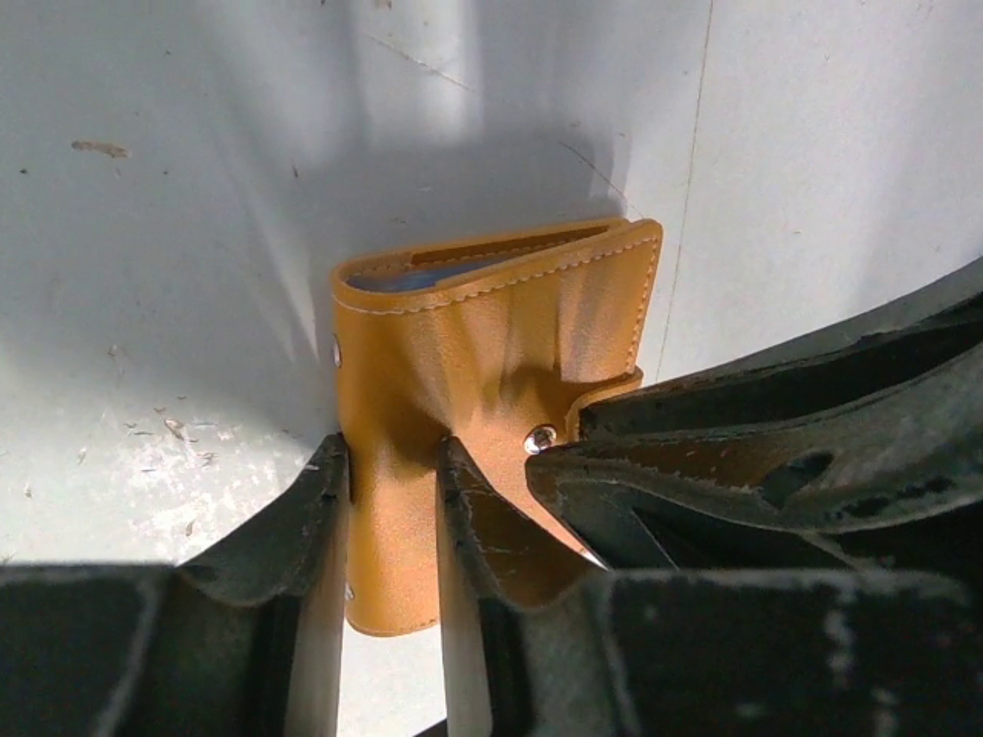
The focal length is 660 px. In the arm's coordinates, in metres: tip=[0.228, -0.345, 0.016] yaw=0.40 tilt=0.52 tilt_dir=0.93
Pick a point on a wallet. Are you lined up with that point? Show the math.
Wallet: pixel (487, 323)
Going straight down, the gripper lands at: (396, 453)
Error right in the picture ≈ 0.016 m
Error up in the picture ≈ 0.035 m
Picture right, in the arm's axes = (cos(yaw), sin(yaw)) = (cos(0.40), sin(0.40)) = (0.921, 0.389)
Picture up, in the arm's axes = (-sin(yaw), cos(yaw)) = (-0.389, 0.921)
Move = error right * picture right + error up * picture up = 0.016 * (0.921, 0.389) + 0.035 * (-0.389, 0.921) = (0.001, 0.038) m
Target = tip + move = (0.228, -0.345) + (0.001, 0.038) = (0.229, -0.307) m
Distance to move = sqrt(0.001^2 + 0.038^2) = 0.038 m
Lined up (within 0.02 m)? 0.038 >= 0.02, so no
